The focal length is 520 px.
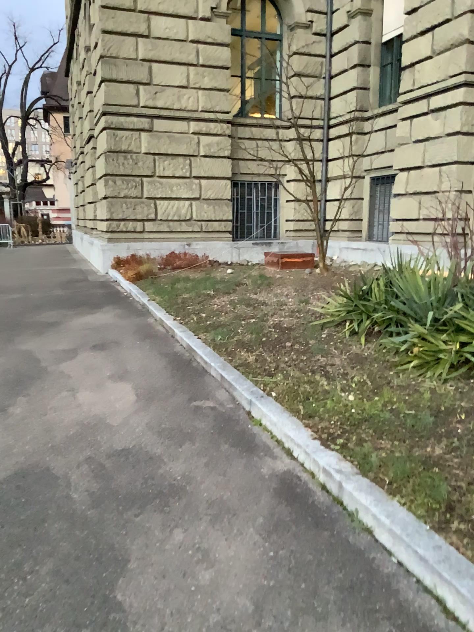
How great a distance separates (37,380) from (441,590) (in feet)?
12.0

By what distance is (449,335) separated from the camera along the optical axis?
4359mm

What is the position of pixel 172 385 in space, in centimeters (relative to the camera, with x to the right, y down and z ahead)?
(-53, 64, 442)

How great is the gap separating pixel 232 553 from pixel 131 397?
207 centimetres

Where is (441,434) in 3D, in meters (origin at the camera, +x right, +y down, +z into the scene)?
(1.22, 0.74, 3.08)

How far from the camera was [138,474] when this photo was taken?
294cm

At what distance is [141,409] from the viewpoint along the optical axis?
3889mm

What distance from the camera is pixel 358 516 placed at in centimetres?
244

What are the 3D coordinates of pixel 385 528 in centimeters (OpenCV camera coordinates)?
(65, 95, 227)

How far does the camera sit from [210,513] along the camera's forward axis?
2.57 meters

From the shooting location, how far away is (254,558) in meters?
2.25

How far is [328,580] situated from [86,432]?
1.98 metres

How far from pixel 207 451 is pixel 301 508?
0.80 meters

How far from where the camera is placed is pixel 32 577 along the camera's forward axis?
2121 mm

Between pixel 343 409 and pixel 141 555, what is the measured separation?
181cm

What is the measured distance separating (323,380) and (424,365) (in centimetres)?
89

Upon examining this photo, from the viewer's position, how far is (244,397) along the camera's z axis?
3.90 meters

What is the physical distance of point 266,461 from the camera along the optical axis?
310 cm
